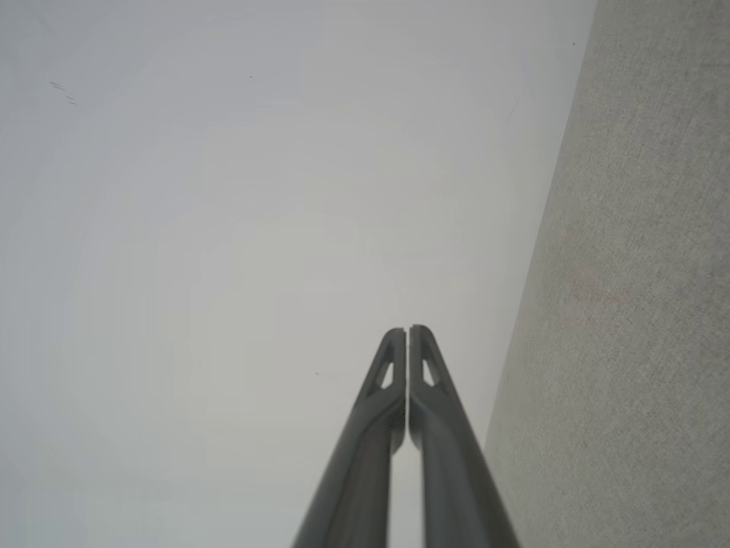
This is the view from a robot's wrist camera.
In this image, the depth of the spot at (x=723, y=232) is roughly 146 millimeters.
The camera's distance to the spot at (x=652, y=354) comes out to 189 millimeters.
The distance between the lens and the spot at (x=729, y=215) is 143 millimeters.
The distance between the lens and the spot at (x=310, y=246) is 547 millimeters.
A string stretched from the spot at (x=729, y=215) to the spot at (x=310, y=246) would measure 467 millimeters.
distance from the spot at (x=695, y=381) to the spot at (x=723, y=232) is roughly 70 millimeters
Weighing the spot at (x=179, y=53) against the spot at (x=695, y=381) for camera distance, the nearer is the spot at (x=695, y=381).
